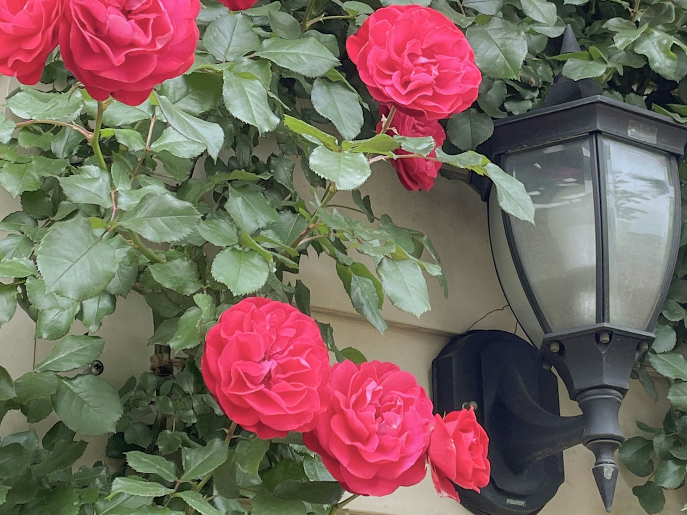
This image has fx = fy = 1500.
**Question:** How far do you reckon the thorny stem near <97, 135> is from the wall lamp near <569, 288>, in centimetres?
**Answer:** 50.8 cm

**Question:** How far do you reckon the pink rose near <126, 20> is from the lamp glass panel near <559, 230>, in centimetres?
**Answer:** 56.4 cm

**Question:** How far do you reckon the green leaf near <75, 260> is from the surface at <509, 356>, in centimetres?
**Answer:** 64.2 cm

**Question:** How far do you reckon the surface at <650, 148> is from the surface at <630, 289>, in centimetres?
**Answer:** 14.8 cm

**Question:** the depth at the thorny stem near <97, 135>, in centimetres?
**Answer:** 107.1 cm

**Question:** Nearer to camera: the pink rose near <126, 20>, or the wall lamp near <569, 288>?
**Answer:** the pink rose

